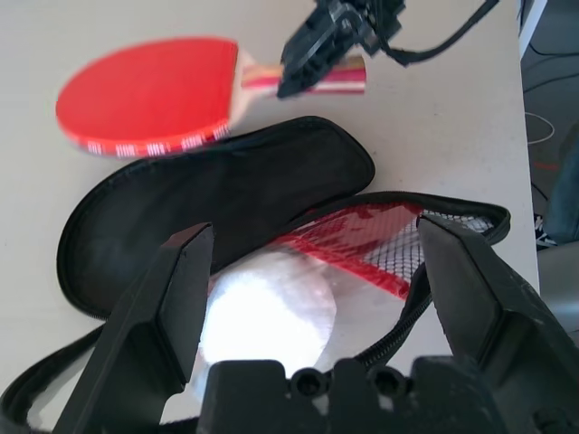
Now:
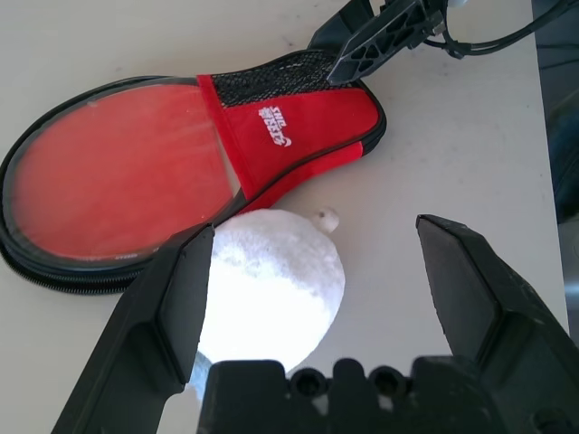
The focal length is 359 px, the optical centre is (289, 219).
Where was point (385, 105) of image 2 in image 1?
[379, 150]
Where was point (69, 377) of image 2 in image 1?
hidden
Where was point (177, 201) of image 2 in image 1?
hidden
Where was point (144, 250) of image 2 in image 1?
hidden
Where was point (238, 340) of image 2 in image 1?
hidden
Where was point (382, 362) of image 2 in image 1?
hidden
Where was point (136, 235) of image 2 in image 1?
hidden
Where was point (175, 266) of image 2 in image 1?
on the gripper
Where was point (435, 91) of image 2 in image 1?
[427, 133]
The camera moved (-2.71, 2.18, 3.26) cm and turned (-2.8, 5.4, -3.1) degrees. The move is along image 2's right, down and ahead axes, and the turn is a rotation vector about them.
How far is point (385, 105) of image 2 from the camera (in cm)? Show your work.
Same point in image 1: (379, 150)
Lens distortion: small
Without the rotation = (379, 150) rotated by (2.8, -5.4, 3.1) degrees = (349, 137)
Parallax in x = 349 - 385 = -36 px
Pixels from centre = 349 - 289 = 60 px
Depth = (focal length · move right - pixels from centre · move ahead) / parallax = (359 · (-2.71) - 60 · 3.26) / (-36) = (-972.89 - 195.6) / (-36) = -1168.49 / (-36) = 32.5 cm
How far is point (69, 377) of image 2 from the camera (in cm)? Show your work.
Same point in image 1: hidden, so can't triangulate
Estimated depth ≈ 19.7 cm
